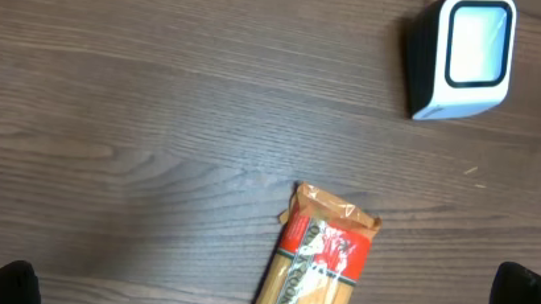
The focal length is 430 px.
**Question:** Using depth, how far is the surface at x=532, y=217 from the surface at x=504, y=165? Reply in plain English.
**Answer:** Approximately 6.9 cm.

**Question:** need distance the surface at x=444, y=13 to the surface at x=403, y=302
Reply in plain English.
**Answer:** 30.0 cm

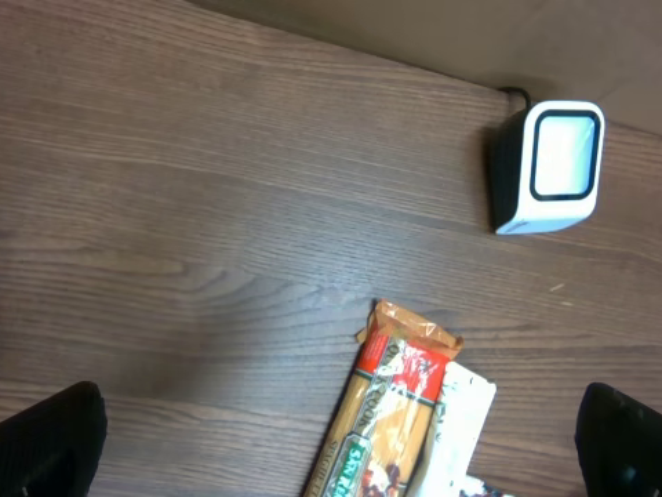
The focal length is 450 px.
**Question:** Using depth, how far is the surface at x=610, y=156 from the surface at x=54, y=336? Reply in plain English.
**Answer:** Approximately 62.2 cm.

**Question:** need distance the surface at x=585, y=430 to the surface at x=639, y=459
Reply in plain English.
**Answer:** 1.5 cm

